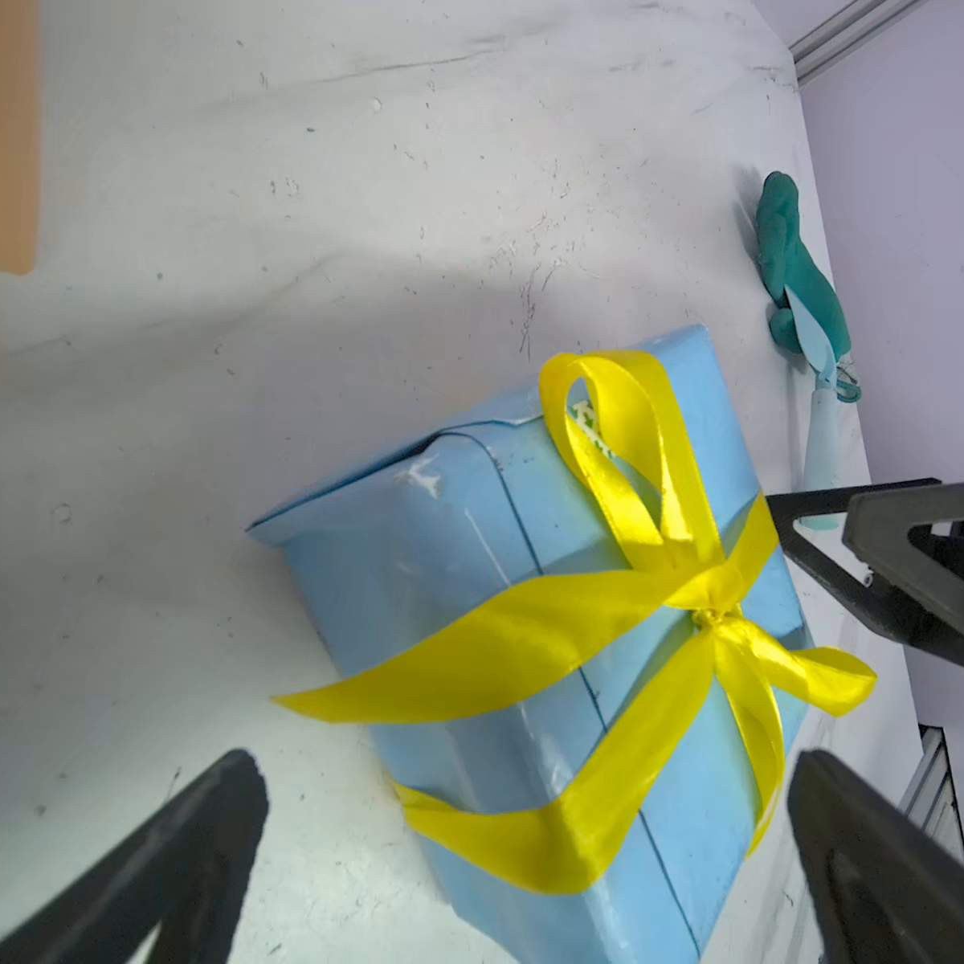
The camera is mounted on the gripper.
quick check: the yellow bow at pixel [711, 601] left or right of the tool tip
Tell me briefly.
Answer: It's right for the yellow bow at pixel [711, 601].
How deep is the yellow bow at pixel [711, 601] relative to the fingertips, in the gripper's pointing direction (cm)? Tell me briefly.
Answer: The yellow bow at pixel [711, 601]: 5.5 cm.
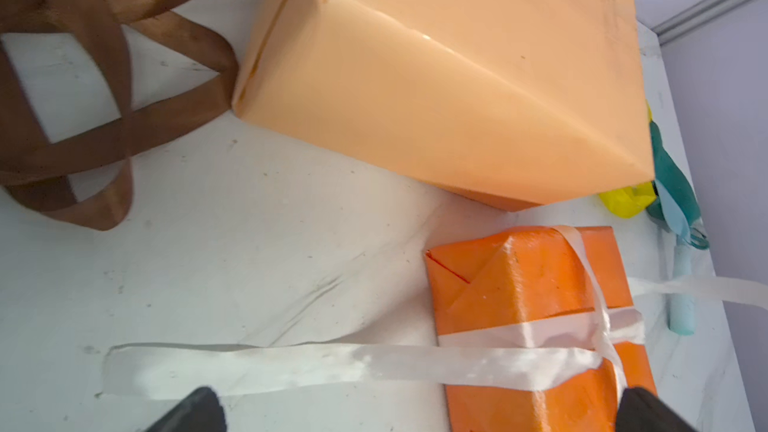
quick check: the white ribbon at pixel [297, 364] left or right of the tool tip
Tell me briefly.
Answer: It's left for the white ribbon at pixel [297, 364].
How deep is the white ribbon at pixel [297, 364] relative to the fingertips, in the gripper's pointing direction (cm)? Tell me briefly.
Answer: The white ribbon at pixel [297, 364]: 9.4 cm.
